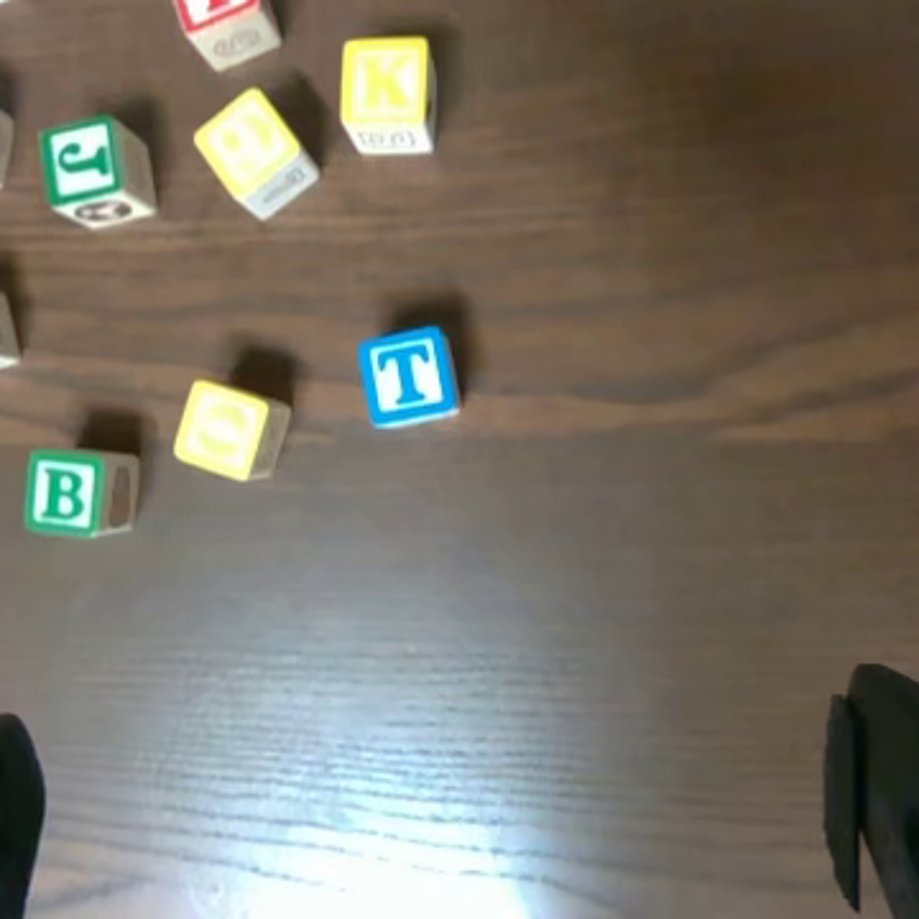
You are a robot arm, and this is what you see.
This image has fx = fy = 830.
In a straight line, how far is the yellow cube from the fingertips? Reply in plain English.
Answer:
Close to 21.9 cm.
